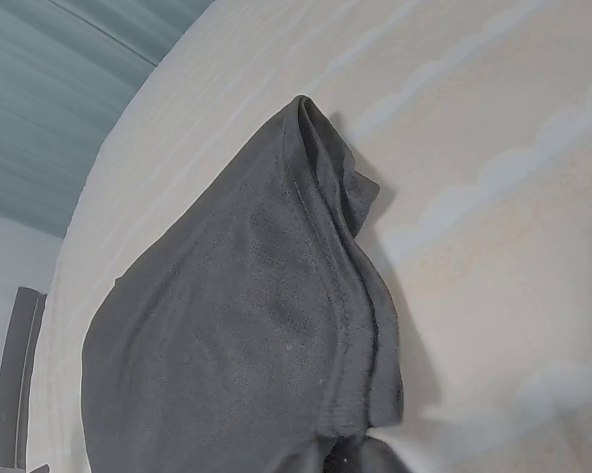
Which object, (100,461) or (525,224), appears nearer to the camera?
(525,224)

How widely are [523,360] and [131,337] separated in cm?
22.5

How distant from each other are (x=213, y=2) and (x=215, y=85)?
86.5 centimetres

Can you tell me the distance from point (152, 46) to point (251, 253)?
5.487 feet

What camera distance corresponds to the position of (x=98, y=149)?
175.4cm

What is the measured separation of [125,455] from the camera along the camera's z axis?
16.9 cm

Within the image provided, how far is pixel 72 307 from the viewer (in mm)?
536

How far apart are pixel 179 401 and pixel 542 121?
211 mm

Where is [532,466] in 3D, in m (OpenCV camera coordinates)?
(0.067, 0.064, 0.061)

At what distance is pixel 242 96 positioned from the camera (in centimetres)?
30.9

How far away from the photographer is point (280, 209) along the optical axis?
14.2 cm

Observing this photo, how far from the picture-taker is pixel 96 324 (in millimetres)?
238

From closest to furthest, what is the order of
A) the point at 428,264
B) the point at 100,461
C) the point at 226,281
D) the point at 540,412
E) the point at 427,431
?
the point at 540,412
the point at 427,431
the point at 428,264
the point at 226,281
the point at 100,461

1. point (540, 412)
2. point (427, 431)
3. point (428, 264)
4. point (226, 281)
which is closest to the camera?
point (540, 412)

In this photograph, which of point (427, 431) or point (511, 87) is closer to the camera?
point (427, 431)

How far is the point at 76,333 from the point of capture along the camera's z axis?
1.499 feet

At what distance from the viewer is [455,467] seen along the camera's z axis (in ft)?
0.247

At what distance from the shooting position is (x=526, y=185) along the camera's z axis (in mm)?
98

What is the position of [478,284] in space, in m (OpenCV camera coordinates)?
(0.062, 0.015, 0.097)

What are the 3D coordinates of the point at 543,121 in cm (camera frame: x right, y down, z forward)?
(9.6, -4.9, 10.2)

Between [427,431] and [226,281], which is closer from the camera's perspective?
[427,431]

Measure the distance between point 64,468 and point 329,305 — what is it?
514 mm

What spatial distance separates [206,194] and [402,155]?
12.0 centimetres
